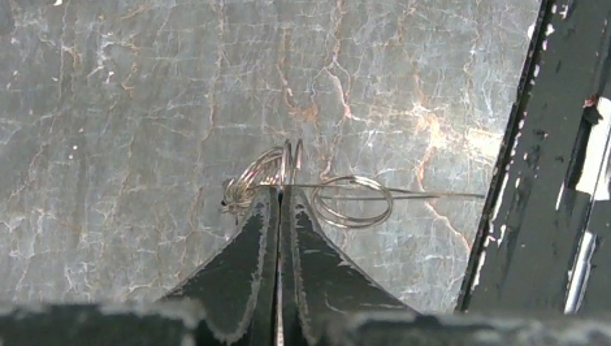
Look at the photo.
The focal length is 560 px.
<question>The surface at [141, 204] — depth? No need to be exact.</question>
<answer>401 mm</answer>
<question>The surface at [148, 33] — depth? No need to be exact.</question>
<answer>415 mm</answer>
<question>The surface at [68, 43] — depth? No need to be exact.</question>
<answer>416 mm</answer>
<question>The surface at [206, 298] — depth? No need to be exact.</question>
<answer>80 mm</answer>
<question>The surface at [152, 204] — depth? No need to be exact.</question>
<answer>400 mm</answer>
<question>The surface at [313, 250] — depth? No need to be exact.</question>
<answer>101 mm</answer>
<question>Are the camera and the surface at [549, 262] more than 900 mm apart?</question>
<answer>no</answer>
